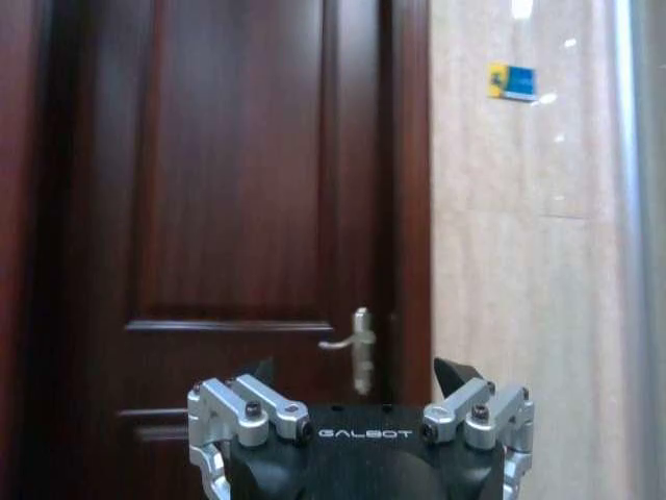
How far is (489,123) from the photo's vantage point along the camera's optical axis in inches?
30.94

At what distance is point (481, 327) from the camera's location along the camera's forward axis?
736 millimetres

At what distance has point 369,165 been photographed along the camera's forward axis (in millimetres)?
827

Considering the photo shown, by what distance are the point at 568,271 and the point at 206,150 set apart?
0.860m

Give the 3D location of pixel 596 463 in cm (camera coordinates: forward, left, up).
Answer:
(75.5, -57.8, -35.5)

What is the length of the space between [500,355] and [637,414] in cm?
34.0

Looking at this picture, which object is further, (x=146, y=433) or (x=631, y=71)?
(x=631, y=71)

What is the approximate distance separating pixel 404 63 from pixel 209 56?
445mm

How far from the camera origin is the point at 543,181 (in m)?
0.797

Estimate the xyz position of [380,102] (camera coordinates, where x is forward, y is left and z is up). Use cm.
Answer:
(83.8, -10.3, 27.8)

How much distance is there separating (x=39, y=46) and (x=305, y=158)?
1.700 ft

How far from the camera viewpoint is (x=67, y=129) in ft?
2.230

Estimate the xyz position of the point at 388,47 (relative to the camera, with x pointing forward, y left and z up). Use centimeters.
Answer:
(81.1, -12.0, 36.8)

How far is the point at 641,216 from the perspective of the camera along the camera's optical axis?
0.798 metres

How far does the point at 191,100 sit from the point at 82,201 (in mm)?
276

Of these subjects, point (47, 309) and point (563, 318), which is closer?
point (47, 309)

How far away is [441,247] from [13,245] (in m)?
0.799

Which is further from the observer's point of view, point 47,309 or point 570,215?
point 570,215

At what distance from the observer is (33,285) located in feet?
1.979

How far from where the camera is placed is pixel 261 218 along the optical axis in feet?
2.527

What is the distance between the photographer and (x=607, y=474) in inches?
29.76
